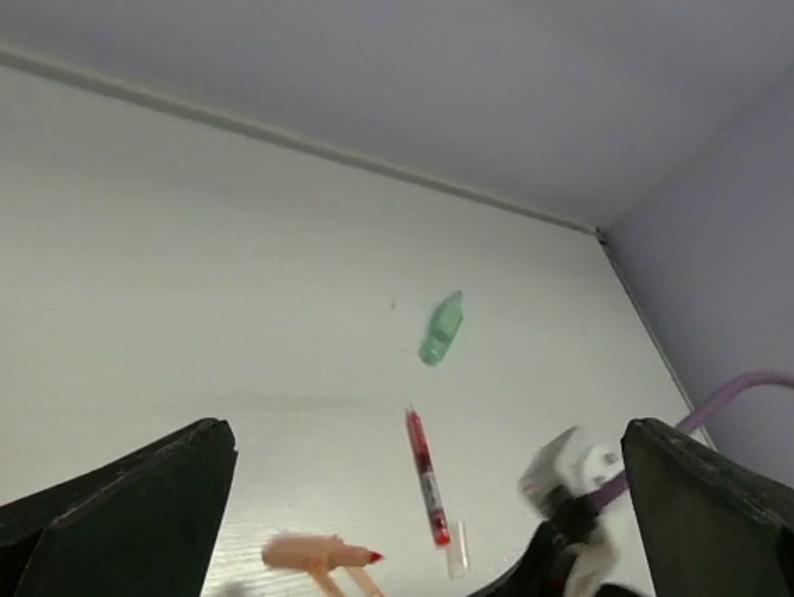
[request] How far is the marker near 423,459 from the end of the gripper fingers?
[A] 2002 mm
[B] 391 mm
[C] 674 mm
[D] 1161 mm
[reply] [B] 391 mm
